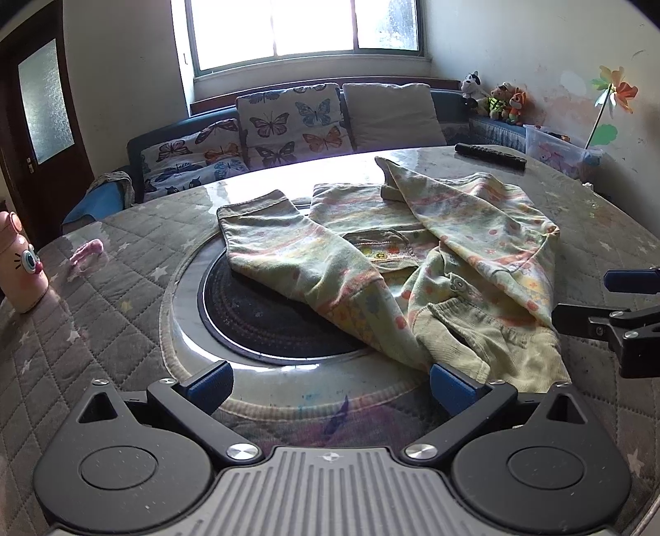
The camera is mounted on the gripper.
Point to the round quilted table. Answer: (103,313)
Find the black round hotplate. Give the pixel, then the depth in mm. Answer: (264,313), 266 millimeters
